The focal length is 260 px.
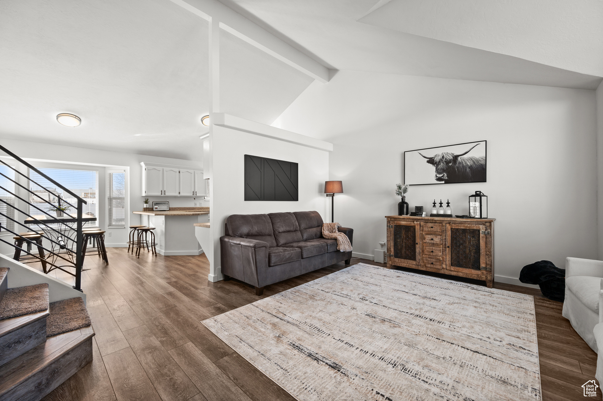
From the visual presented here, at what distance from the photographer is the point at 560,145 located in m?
3.41

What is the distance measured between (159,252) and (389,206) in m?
5.14

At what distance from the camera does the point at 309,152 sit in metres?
5.57

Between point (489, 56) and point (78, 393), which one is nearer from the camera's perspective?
point (78, 393)

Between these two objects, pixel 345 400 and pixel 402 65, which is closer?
pixel 345 400

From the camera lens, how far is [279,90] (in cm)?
614

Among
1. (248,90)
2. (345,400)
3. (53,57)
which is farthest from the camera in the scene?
(248,90)

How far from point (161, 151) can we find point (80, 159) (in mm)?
1773

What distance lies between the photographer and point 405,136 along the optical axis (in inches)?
190

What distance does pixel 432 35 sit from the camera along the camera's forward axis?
2.84 metres

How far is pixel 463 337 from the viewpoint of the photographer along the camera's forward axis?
7.26 feet

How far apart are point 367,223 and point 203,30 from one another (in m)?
4.45

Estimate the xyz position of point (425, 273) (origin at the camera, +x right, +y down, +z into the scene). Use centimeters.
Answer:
(203, 120, 423)

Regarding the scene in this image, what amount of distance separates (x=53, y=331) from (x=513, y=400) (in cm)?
309

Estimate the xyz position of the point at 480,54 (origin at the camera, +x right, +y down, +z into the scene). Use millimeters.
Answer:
(2076, -1693, 3000)

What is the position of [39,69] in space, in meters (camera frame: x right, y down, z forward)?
(-3.99, -1.99, 3.95)

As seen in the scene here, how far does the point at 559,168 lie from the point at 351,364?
379cm

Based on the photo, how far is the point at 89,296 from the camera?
10.5 ft

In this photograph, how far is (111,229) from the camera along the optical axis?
272 inches

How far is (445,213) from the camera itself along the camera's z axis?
4125 millimetres

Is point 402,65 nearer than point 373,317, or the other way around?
point 373,317

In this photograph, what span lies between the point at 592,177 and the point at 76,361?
5553mm

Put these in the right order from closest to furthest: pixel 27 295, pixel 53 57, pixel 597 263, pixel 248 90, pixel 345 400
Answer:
pixel 345 400, pixel 27 295, pixel 597 263, pixel 53 57, pixel 248 90
